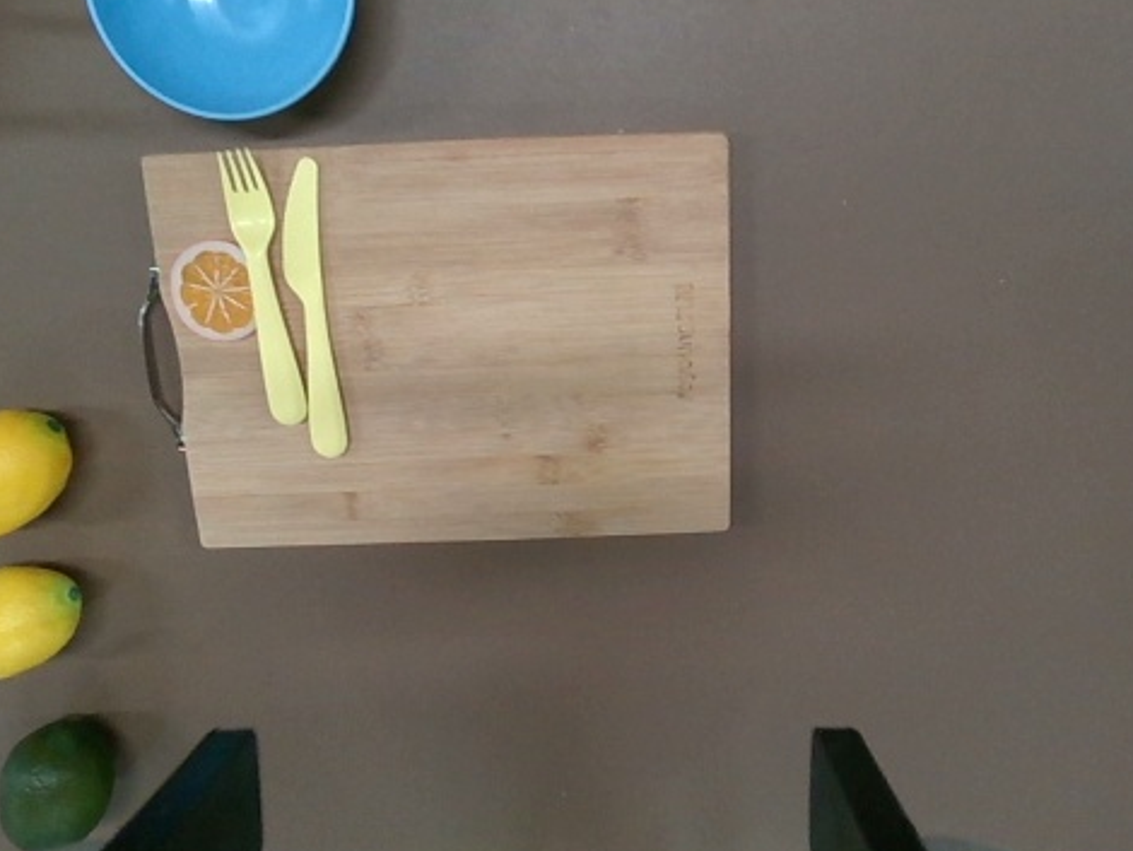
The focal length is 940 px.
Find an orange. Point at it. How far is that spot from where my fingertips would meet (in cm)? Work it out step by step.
Where the fingertips would meet: pixel (537, 749), depth ≈ 16.4 cm
Orange: pixel (210, 288), depth ≈ 53.5 cm
Ahead = object depth − fingertip depth = 53.5 − 16.4 = 37.1 cm
Right of the fingertips ≈ -21.1 cm
Down from the fingertips ≈ -12.4 cm
Straight-line distance = √(ahead² + right² + down²) = √(37.1² + (-21.1)² + (-12.4)²) = 44.4 cm
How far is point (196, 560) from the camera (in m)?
0.591
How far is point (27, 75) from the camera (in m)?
0.516
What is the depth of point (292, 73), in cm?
49.5
